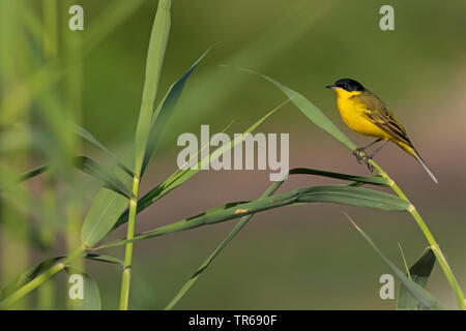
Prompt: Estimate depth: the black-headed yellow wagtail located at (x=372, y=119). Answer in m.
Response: 1.028 metres

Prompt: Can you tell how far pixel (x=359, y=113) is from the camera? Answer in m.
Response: 1.042 metres

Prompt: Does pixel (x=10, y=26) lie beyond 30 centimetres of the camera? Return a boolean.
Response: true

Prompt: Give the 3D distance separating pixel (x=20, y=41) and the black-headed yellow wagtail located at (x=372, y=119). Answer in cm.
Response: 51.8 centimetres

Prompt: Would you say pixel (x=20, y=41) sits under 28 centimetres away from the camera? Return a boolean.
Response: false

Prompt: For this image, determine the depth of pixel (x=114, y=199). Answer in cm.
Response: 66.2 centimetres

